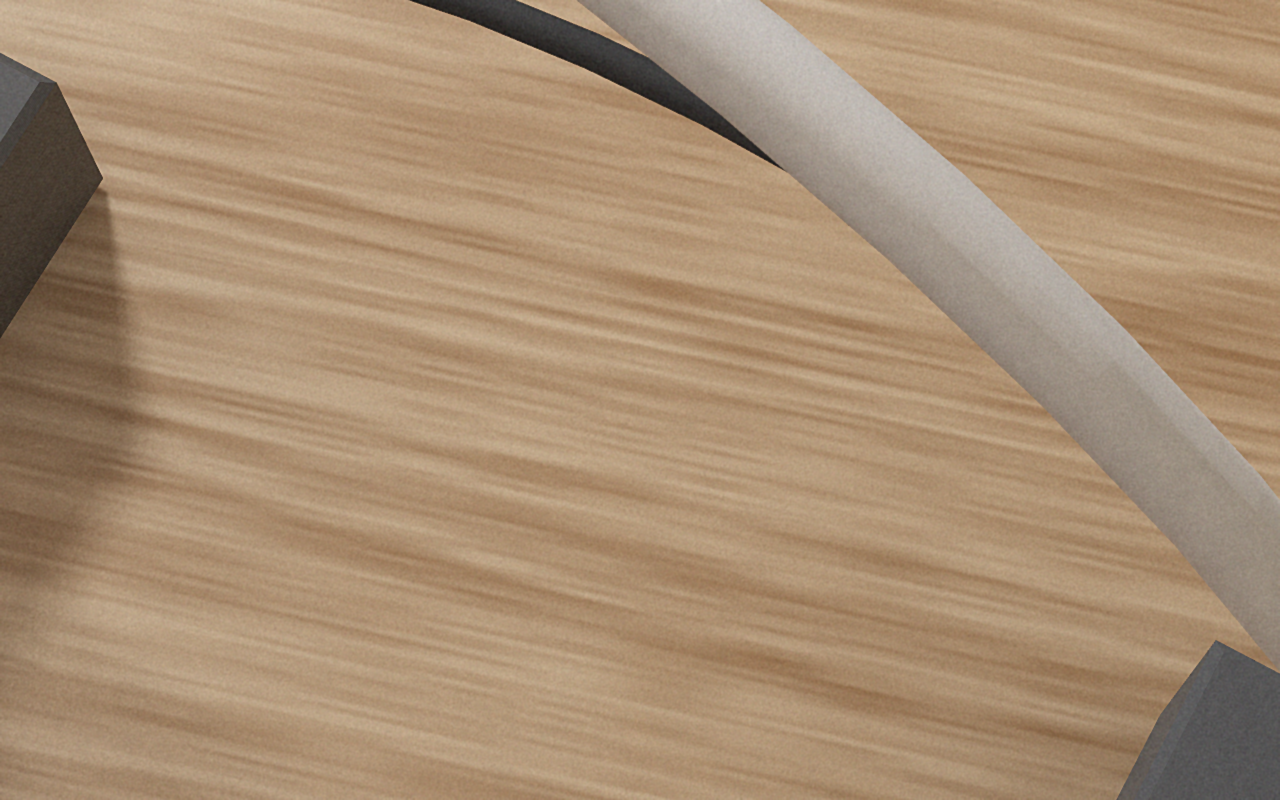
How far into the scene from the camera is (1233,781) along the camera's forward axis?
0.52 m

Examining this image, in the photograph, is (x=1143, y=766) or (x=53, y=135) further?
(x=53, y=135)

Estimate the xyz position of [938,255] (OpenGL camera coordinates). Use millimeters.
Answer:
(31, 15, -329)

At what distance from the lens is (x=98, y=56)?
2.065 feet

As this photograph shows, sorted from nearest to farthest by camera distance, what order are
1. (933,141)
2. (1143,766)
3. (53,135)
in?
(1143,766), (53,135), (933,141)

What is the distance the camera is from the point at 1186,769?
517mm

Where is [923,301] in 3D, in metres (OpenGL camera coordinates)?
(0.055, 0.019, -0.612)

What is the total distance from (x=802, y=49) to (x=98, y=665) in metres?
0.30

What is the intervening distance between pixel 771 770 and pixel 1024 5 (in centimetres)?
16.3

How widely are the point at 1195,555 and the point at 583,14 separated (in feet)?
1.02

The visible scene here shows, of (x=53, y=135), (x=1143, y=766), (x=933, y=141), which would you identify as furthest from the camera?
(x=933, y=141)

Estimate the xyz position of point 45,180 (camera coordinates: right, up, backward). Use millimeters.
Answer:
(-111, 41, -592)

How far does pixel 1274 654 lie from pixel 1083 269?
0.27 m

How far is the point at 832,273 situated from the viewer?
614 millimetres

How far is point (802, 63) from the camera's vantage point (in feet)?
1.08

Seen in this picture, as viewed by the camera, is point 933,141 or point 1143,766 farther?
point 933,141

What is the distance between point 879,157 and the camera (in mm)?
329

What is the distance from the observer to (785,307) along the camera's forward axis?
61.2cm

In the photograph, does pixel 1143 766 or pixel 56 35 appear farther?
pixel 56 35

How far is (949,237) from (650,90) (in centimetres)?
12.9

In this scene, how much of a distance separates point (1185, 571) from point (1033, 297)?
0.907 feet

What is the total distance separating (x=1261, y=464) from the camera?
1.975 ft

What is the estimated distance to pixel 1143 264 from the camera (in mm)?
614
